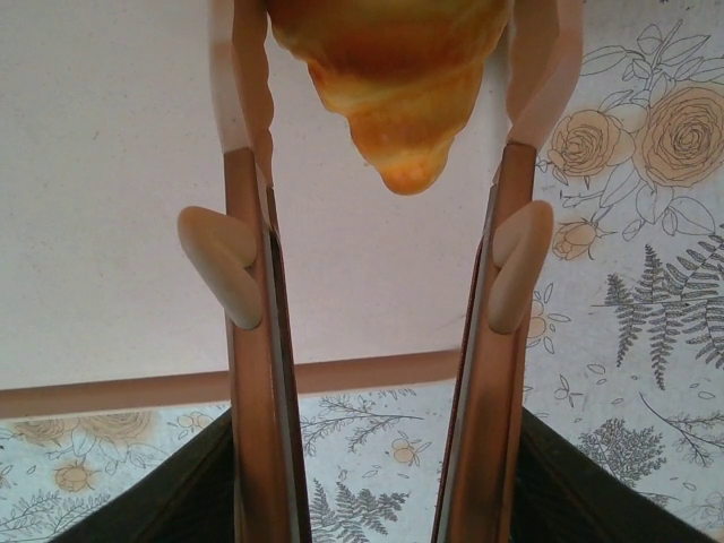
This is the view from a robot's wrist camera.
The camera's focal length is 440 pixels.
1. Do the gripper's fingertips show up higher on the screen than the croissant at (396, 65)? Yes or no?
no
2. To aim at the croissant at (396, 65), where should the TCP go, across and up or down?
6 millimeters right, then 69 millimeters up
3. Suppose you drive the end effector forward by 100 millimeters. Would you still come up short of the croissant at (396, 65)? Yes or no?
no
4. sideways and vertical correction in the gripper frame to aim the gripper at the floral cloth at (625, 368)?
124 millimeters right, then 64 millimeters down
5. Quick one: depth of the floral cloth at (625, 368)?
211 millimeters
